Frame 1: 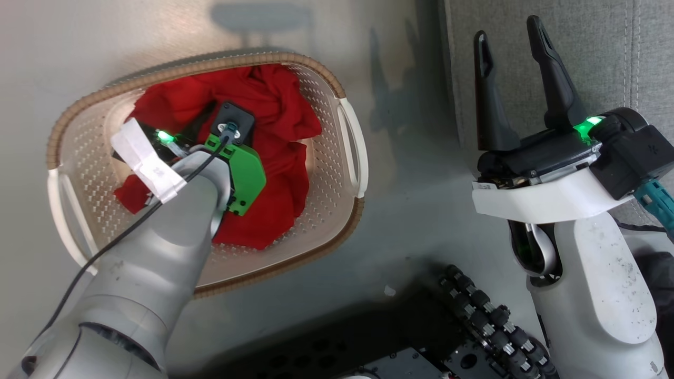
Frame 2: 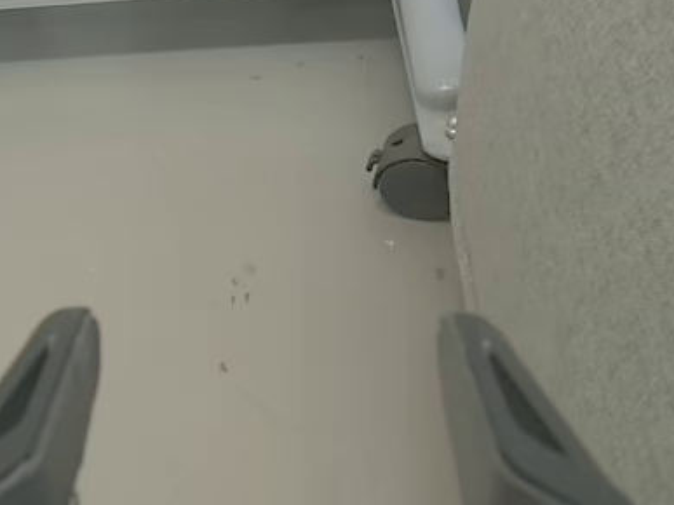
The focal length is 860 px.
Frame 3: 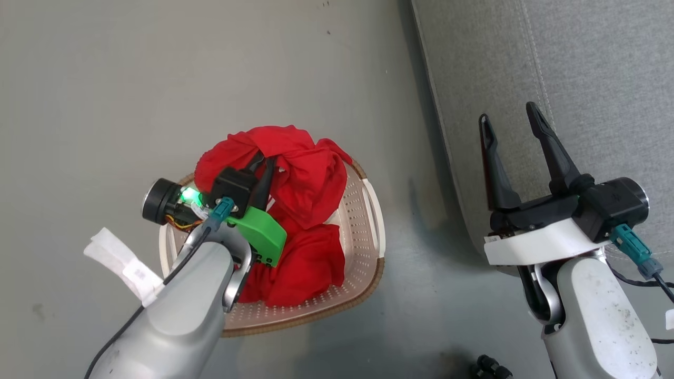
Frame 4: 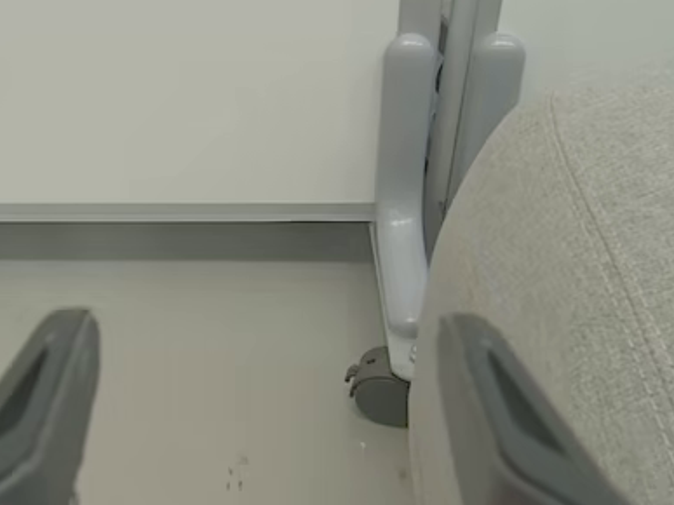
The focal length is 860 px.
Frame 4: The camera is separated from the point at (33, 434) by 3.3 inches.
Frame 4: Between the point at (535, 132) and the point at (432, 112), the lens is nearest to the point at (535, 132).
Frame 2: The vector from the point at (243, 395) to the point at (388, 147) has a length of 7.9 inches.
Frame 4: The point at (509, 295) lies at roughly 14.1 inches from the camera.
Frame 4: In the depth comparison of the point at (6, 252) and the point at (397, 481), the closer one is the point at (397, 481).
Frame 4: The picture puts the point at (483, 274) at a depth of 15.4 inches.
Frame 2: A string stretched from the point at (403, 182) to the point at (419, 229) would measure 1.5 inches.
